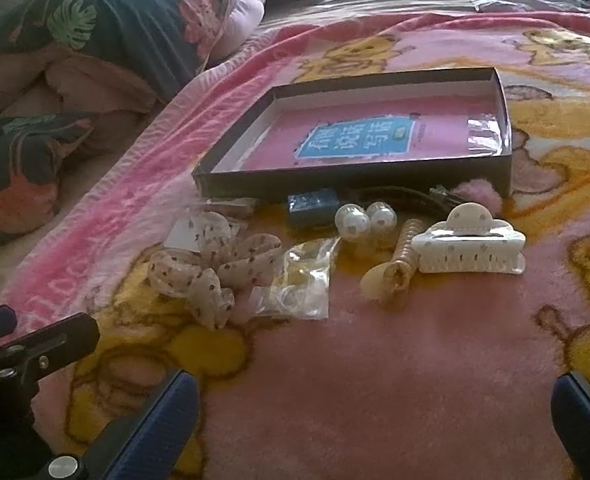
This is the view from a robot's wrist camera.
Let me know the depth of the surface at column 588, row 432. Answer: 7.7 cm.
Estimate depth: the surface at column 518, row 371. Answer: 21.6 cm.
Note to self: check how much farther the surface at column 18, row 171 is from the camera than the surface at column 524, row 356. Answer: 33.9 cm.
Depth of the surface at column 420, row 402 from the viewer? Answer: 22.7 cm.
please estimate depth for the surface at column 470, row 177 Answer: 32.9 cm.
